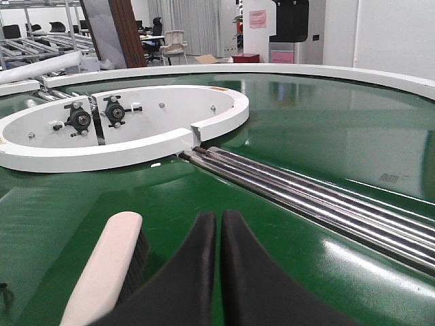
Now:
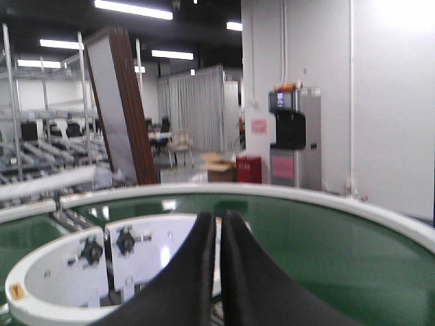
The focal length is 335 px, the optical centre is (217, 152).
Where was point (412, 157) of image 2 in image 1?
[419, 46]
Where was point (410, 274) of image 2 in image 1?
[412, 119]
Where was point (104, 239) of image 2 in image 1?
[91, 107]
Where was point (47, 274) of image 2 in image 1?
[32, 136]
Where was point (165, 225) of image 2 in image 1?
[156, 94]
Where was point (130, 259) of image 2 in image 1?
[121, 130]
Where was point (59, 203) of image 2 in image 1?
[43, 82]
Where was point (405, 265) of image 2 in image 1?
[406, 113]
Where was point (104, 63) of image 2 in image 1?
out of view
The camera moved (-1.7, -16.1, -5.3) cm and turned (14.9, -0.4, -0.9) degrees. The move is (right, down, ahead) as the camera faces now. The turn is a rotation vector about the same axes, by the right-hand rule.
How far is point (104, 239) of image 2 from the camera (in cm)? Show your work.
Same point in image 1: (91, 107)
Lens distortion: small
Without the rotation = (91, 107) rotated by (-14.9, 0.4, 0.9) degrees = (94, 193)
Disparity in y = 193 - 239 = -46 px
Pixels from centre = 193 - 152 = 41 px
Depth = (focal length * move down - pixels from centre * move ahead) / disparity = (335 * (-16.1) - 41 * (-5.3)) / (-46) = (-5393.5 - (-217.3)) / (-46) = -5176.2 / (-46) = 112.5 cm
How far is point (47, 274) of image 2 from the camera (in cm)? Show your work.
Same point in image 1: (32, 136)
Lens distortion: small
Without the rotation = (32, 136) rotated by (-14.9, 0.4, 0.9) degrees = (31, 221)
Disparity in y = 221 - 274 = -53 px
Pixels from centre = 221 - 152 = 69 px
Depth = (focal length * move down - pixels from centre * move ahead) / disparity = (335 * (-16.1) - 69 * (-5.3)) / (-53) = (-5393.5 - (-365.7)) / (-53) = -5027.8 / (-53) = 94.9 cm
